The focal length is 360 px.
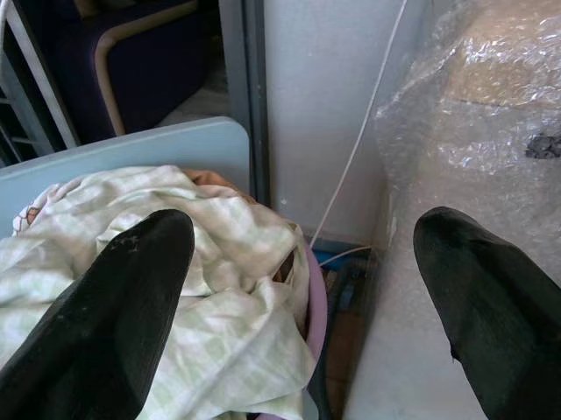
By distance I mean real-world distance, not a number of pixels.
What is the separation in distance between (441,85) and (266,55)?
0.64 m

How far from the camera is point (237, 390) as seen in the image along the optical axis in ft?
0.76

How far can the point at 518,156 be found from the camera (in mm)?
238

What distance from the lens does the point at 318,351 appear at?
0.920 feet

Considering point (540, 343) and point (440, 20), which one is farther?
point (440, 20)

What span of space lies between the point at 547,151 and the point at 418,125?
0.272 ft

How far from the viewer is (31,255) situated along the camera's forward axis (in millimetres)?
293

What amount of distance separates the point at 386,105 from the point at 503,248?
0.703 feet

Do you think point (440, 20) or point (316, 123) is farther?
point (316, 123)

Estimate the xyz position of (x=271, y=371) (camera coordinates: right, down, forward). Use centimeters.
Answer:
(-0.9, 10.9, 23.8)

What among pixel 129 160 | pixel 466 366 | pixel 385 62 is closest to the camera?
pixel 466 366

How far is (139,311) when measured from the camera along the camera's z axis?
6.9 cm

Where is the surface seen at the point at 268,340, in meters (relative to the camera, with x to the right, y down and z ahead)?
(-0.011, 0.089, 0.240)

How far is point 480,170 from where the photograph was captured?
9.88 inches

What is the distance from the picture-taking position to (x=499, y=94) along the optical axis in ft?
0.74

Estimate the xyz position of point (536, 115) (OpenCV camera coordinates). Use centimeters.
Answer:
(16.0, -6.0, 22.5)

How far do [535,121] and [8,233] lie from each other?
0.49m

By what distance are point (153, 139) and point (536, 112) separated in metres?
0.40

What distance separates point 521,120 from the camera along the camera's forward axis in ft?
0.75

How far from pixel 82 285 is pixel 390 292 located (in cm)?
32.8

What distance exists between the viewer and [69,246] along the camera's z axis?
0.32 m

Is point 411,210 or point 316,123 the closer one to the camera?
point 411,210

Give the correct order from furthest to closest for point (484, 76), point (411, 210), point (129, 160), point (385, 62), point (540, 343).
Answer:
point (385, 62) → point (129, 160) → point (411, 210) → point (484, 76) → point (540, 343)
